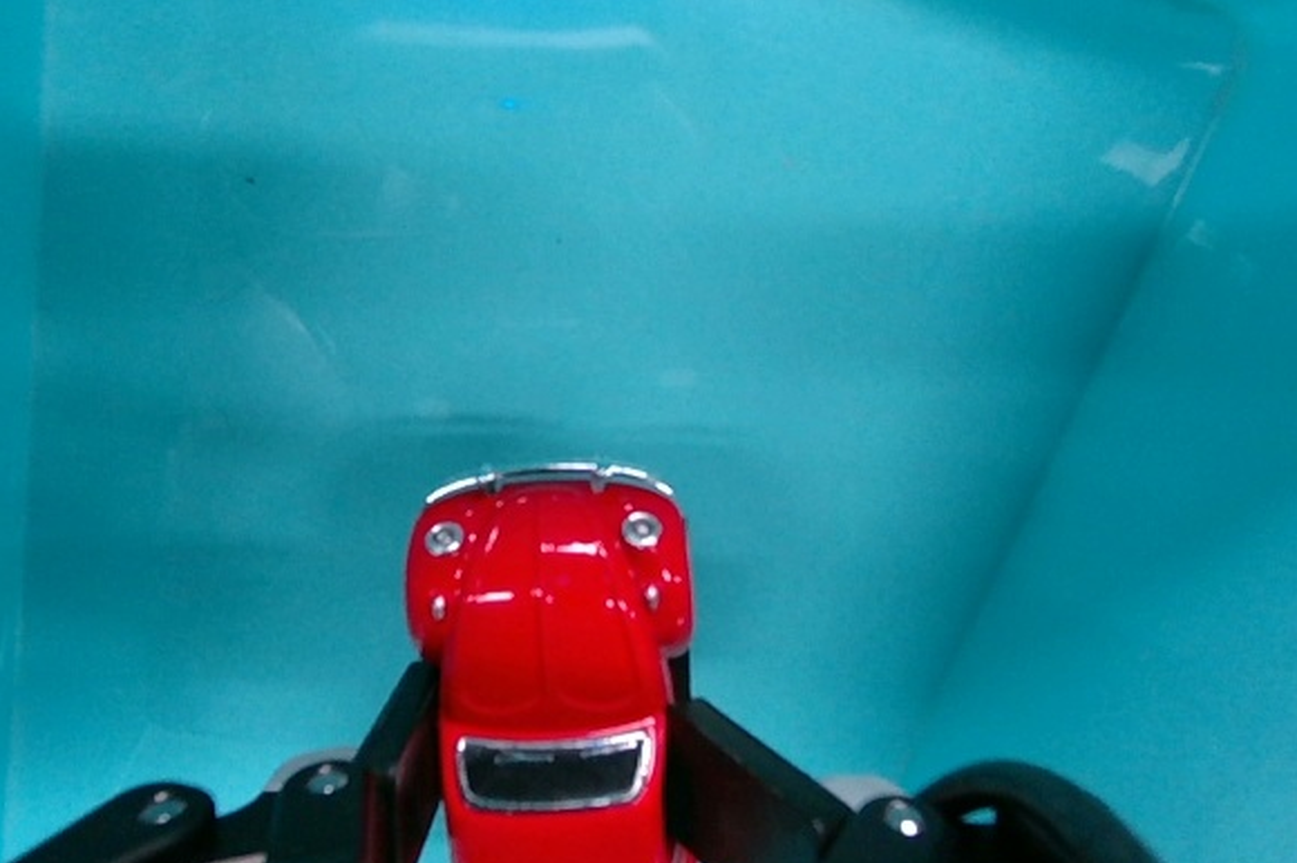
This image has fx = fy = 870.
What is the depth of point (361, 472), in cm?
18.2
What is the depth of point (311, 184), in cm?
16.1
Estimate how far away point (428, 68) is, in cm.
15.6
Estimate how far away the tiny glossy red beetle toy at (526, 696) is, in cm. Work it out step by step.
Physical size: about 3.5 cm
Opposite edges: (440, 698), (675, 694)
Apparent size = sqrt((675 - 440)^2 + (698 - 694)^2) = 235 px
Distance = focal length * physical size / apparent size = 870 * 3.5 / 235 = 13.0 cm
